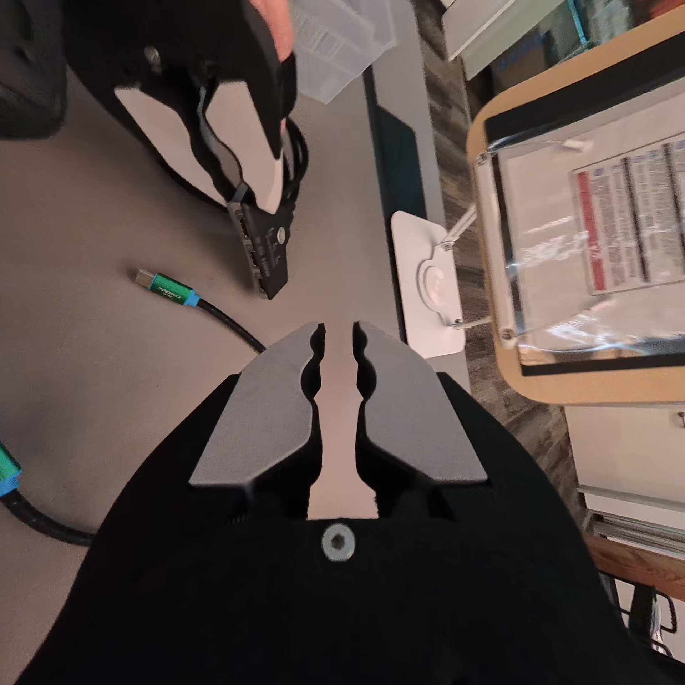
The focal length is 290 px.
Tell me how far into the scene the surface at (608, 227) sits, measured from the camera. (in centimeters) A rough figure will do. Relative to the camera, the surface at (608, 227) sits at a depth of 27 cm.
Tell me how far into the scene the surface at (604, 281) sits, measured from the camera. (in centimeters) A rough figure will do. Relative to the camera, the surface at (604, 281) sits at a depth of 27 cm.
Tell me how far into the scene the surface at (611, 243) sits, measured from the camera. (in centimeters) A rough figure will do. Relative to the camera, the surface at (611, 243) sits at a depth of 27 cm.
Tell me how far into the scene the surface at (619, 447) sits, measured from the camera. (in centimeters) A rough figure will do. Relative to the camera, the surface at (619, 447) sits at a depth of 299 cm.
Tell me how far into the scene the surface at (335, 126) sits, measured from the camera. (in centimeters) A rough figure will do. Relative to the camera, the surface at (335, 126) sits at a depth of 37 cm.
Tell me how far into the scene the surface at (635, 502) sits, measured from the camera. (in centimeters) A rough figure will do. Relative to the camera, the surface at (635, 502) sits at a depth of 286 cm.
